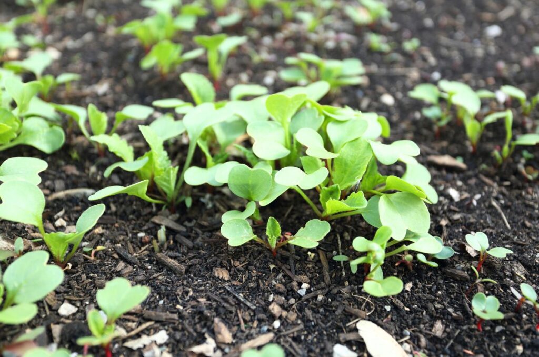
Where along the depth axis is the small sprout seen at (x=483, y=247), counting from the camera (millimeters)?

Approximately 397 mm.

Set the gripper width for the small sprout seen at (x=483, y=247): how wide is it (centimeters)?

About 2.4 cm.

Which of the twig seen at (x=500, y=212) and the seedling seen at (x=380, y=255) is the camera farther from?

The twig is more distant.

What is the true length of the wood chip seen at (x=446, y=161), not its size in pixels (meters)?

It measures roughly 0.029 m.

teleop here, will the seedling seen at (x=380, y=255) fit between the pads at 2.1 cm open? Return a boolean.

False

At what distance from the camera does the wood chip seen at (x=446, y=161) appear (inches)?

Roughly 19.4 in from the viewpoint.

